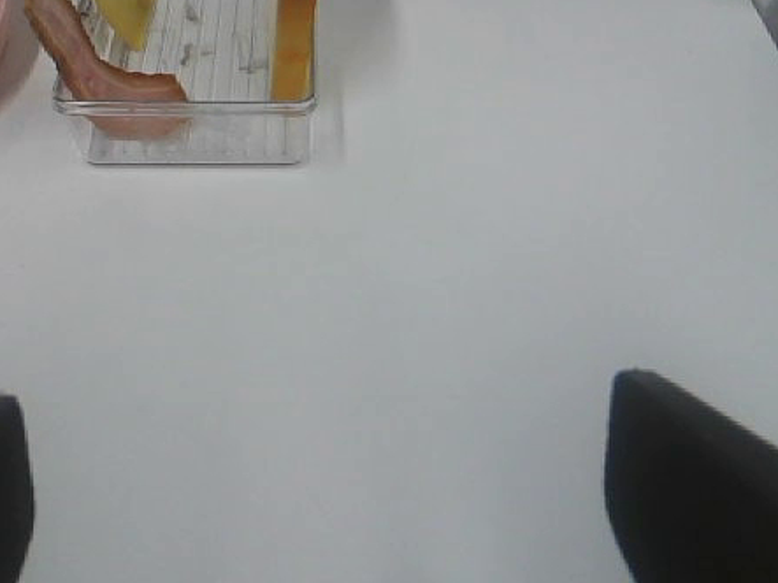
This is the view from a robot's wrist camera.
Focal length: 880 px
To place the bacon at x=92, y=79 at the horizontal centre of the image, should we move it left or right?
Right
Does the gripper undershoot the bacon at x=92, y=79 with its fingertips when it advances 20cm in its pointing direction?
Yes
